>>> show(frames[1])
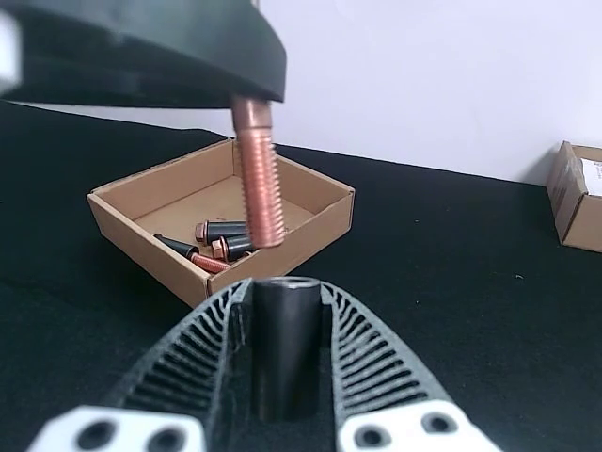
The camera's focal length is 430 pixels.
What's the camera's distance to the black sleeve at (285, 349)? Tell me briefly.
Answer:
Roughly 0.11 metres.
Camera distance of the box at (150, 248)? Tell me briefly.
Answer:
Depth: 0.30 metres.
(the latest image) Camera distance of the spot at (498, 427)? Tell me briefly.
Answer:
The spot at (498, 427) sits about 0.24 metres away.
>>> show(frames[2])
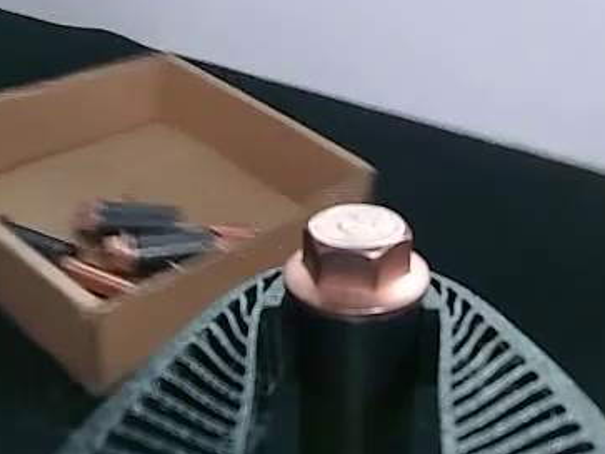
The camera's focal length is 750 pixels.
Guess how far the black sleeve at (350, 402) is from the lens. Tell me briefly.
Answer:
Roughly 0.11 metres.
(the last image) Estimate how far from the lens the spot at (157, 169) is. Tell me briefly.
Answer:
Looks like 0.42 metres.
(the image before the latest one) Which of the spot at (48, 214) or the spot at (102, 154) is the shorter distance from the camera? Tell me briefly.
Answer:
The spot at (48, 214) is nearer.
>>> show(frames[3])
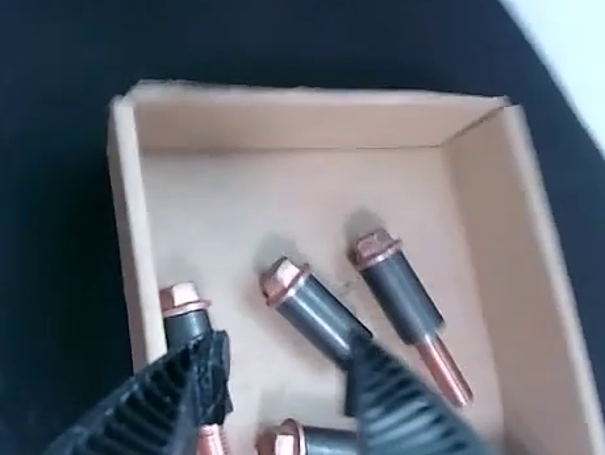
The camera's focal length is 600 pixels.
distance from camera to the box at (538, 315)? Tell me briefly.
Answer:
I'd say 0.24 metres.
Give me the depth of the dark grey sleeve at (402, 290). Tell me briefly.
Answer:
Somewhere near 0.24 metres.
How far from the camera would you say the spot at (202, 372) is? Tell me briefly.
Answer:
Looks like 0.12 metres.
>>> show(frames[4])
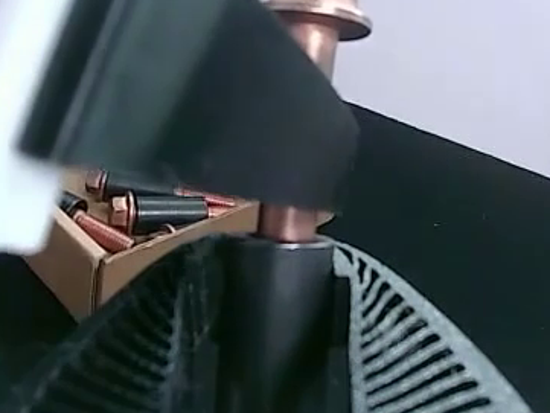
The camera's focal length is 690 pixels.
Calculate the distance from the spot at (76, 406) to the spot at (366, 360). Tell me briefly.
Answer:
approx 0.04 metres
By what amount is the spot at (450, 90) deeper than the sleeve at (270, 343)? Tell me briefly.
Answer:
Roughly 0.37 metres farther from the camera.
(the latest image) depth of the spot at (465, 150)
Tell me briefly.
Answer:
It's 0.52 metres away.
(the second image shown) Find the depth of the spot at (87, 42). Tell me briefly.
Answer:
It's about 0.55 metres away.
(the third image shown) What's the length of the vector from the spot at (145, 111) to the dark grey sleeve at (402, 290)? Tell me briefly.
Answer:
Close to 0.12 metres.
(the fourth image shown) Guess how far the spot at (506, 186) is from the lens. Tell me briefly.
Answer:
Looks like 0.49 metres.
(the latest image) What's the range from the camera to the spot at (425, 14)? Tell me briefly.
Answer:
The camera is 0.47 metres from the spot at (425, 14).
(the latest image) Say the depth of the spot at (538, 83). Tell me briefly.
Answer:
0.46 metres or so.
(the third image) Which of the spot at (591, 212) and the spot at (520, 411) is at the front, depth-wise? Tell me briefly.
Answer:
The spot at (520, 411), it seems.
